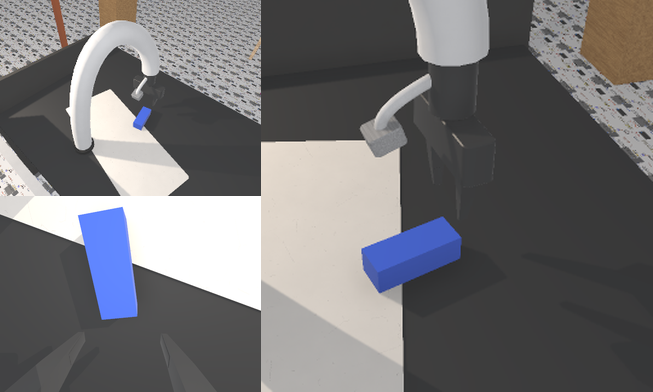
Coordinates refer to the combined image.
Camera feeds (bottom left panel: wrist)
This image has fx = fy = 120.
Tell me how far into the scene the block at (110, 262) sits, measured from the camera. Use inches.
about 5.0 inches
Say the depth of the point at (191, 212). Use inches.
about 5.5 inches
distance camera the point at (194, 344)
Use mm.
about 196 millimeters
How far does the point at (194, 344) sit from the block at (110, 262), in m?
about 0.186 meters
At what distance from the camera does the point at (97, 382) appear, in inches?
about 9.3 inches
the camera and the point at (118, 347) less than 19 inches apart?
yes
